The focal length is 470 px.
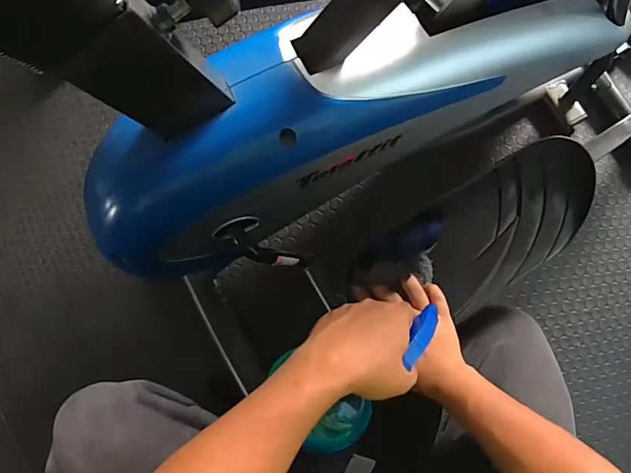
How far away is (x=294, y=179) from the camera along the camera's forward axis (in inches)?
17.30

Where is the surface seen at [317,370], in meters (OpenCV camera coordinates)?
(-0.001, 0.087, 0.300)

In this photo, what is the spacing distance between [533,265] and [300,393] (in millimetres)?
382

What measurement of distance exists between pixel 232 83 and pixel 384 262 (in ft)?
0.912

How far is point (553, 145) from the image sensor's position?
1.745 ft

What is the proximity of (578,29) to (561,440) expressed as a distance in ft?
1.397

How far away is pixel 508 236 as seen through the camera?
54.8 cm

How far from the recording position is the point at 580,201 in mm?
532

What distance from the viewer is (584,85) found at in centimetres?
69.1

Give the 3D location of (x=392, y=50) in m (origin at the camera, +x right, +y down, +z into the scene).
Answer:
(0.061, -0.155, 0.367)

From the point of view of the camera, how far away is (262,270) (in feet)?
2.306

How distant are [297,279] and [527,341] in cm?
34.2

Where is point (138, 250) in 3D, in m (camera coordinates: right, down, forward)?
(-0.168, 0.015, 0.421)

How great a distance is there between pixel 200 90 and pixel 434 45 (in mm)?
203

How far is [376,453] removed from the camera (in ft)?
1.929

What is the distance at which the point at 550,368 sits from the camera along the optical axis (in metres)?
0.519

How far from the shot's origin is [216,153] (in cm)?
37.0

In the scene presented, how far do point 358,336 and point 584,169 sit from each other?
39.8cm
